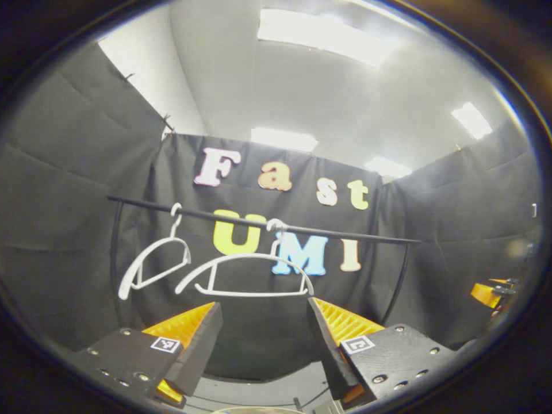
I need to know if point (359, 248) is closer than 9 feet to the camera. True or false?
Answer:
true
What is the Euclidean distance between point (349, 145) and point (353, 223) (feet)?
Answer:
7.3
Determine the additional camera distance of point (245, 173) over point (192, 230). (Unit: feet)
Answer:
0.8
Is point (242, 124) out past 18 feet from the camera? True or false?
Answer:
false
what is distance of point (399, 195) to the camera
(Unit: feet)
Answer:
4.1
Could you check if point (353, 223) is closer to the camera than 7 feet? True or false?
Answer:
true
